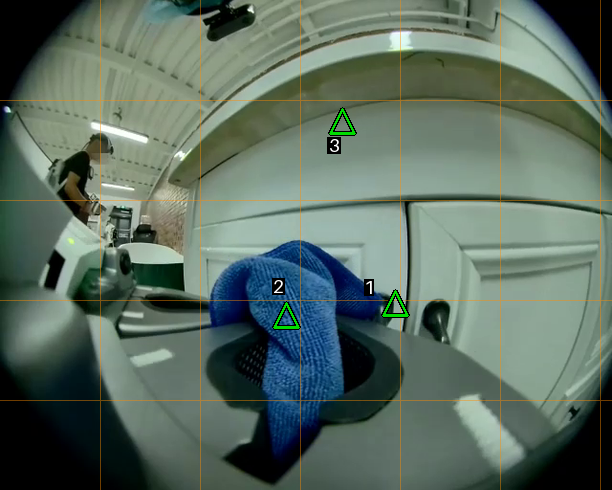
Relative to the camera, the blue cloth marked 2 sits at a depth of 2.1 inches.
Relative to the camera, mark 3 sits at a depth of 4.1 inches.
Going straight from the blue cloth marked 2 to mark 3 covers 5.9 inches.
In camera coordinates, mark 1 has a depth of 3.4 inches.
